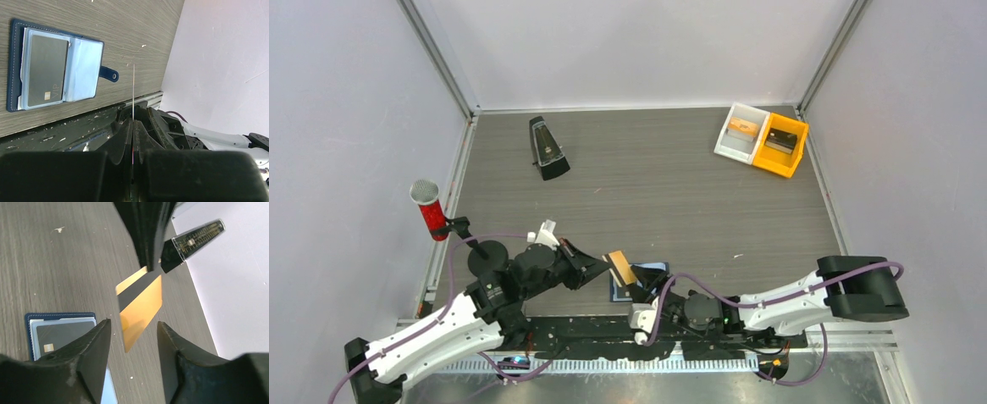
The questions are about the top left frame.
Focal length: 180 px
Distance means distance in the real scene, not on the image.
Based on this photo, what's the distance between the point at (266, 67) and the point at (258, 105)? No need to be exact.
14 centimetres.
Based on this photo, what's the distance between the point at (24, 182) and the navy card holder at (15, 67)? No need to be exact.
21 centimetres.
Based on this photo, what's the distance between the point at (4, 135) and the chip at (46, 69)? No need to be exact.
9 centimetres.
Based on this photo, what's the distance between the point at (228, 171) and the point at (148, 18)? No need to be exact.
49 centimetres.
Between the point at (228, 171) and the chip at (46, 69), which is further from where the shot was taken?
The chip at (46, 69).
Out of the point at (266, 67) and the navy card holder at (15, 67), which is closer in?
The navy card holder at (15, 67).
